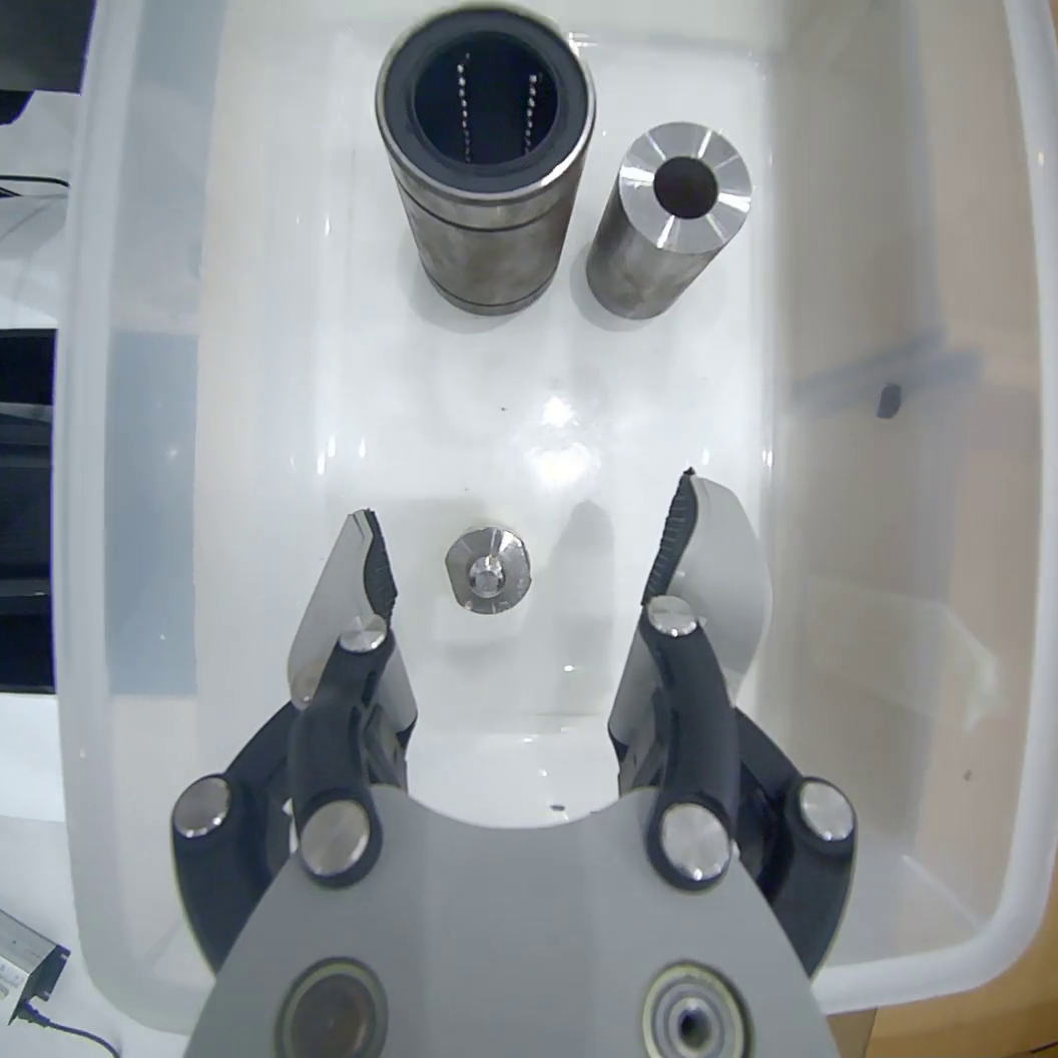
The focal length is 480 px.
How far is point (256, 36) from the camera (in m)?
0.161
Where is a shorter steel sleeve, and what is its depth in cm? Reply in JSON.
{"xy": [671, 224], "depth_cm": 13.0}
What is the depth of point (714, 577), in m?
0.096
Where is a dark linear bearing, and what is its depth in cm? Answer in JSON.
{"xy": [485, 189], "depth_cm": 10.7}
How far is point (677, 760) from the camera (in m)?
0.065
